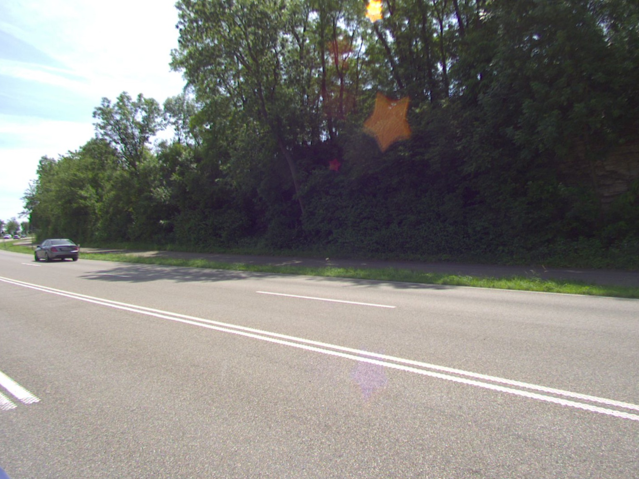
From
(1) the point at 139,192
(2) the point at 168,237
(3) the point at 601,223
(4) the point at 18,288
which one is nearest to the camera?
(4) the point at 18,288

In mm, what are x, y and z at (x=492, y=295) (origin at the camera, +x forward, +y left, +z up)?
(10265, -3984, -1240)

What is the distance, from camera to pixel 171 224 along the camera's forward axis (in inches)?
1591

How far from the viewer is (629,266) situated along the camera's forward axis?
50.7 feet

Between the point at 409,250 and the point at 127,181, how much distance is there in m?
34.8

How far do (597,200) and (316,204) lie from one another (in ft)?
48.5

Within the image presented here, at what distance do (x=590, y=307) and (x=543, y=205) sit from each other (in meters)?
11.4

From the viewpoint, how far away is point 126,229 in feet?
162

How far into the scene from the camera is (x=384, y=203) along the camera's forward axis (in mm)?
23633

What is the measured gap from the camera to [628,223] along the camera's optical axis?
1690cm

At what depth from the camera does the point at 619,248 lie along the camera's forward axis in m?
17.0

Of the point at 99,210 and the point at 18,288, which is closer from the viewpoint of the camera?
the point at 18,288

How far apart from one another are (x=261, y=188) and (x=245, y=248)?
4740 millimetres

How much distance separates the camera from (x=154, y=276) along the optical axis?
17.5 metres

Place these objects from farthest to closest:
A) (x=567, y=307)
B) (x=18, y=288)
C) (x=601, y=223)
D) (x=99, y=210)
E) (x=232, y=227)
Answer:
1. (x=99, y=210)
2. (x=232, y=227)
3. (x=601, y=223)
4. (x=18, y=288)
5. (x=567, y=307)

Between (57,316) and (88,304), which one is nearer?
(57,316)

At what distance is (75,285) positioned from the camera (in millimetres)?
14661

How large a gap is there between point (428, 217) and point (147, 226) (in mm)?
30332

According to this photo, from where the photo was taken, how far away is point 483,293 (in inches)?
412

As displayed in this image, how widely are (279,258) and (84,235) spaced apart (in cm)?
4268

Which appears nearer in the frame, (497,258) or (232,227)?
(497,258)

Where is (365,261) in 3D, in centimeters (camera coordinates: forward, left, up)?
(2303, -239, -109)

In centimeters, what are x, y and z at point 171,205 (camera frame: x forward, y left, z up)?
(4357, 1432, 319)
